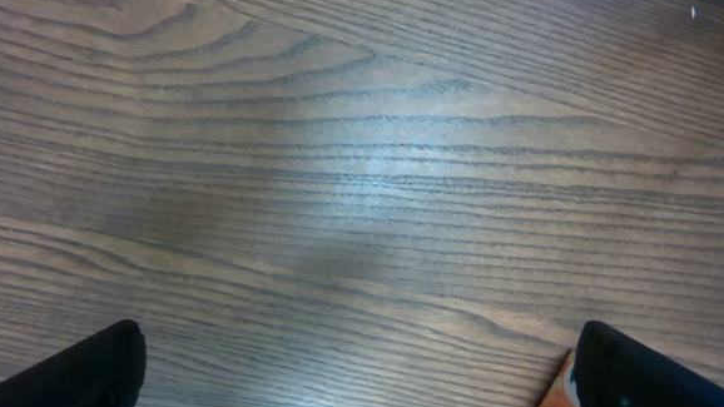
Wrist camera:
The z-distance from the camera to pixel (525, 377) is 0.239 metres.
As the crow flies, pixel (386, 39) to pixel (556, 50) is 0.098 metres.
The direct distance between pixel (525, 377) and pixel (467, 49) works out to 0.190 metres.
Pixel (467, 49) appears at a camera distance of 0.221 metres.
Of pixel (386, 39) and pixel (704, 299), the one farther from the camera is pixel (704, 299).
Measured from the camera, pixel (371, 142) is 0.216 metres away.
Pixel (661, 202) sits 0.245 metres from the camera.
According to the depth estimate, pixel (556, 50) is 0.228 metres from the camera.
